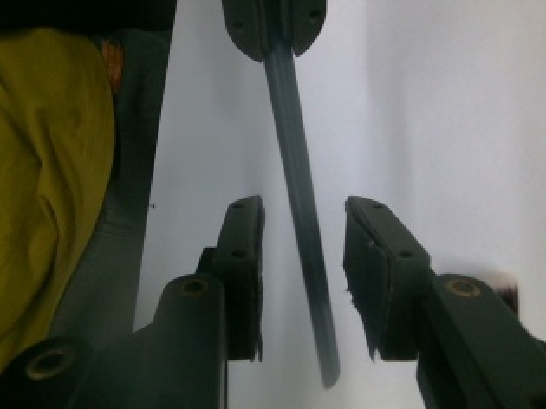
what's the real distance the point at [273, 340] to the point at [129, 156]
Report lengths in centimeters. The distance is about 18.2cm.
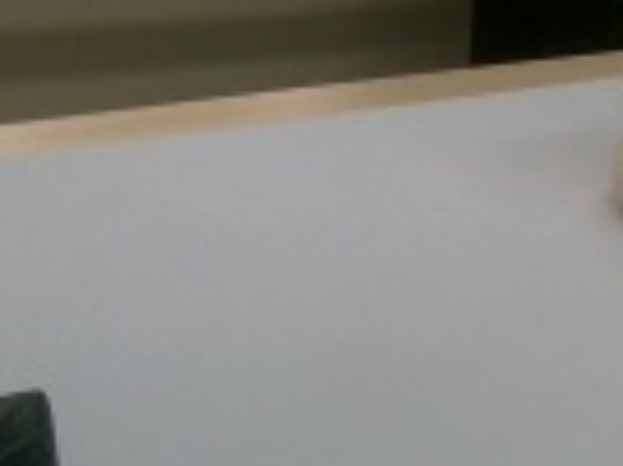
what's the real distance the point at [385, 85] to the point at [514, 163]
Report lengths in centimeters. The distance is about 19.8cm.
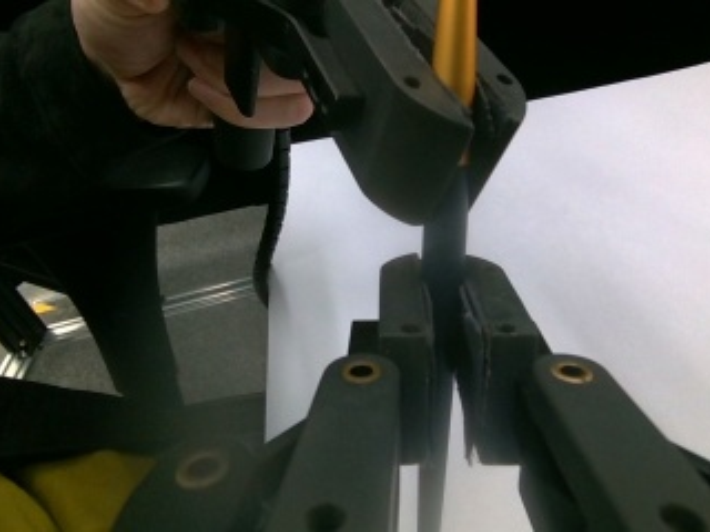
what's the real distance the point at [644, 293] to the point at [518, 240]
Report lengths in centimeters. The distance is about 8.7cm.
